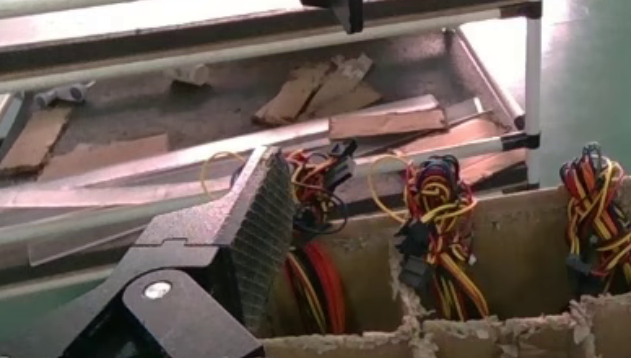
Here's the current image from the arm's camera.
Is pixel x=72, y=186 in excess of 0.7 m from the lens?
=> Yes.
Please estimate how far the metal rack near x=147, y=56 lies from pixel x=625, y=10.
=> 2.37 m.
What depth would a depth sensor at the camera report for the metal rack near x=147, y=56?
=> 1.15 m.
Compare the depth of pixel x=487, y=288 and pixel x=625, y=10. Which is farther?
=> Pixel x=625, y=10.
Pixel x=213, y=179 and pixel x=405, y=337: which is further from the camera?
=> Pixel x=213, y=179.
